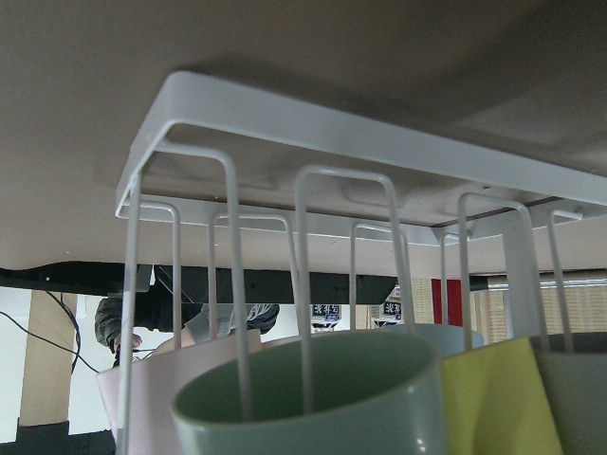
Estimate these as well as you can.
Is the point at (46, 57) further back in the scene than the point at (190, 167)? Nope
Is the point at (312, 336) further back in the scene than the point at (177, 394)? Yep
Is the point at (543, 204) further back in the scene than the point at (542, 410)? Yep
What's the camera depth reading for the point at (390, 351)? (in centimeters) That's 15.7 cm.
